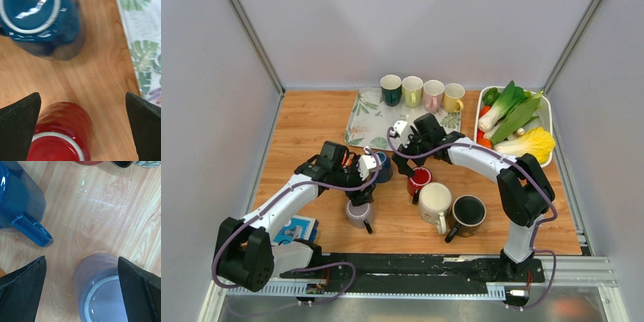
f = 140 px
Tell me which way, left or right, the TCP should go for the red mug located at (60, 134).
left
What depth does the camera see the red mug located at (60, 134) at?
approx. 14.3 cm
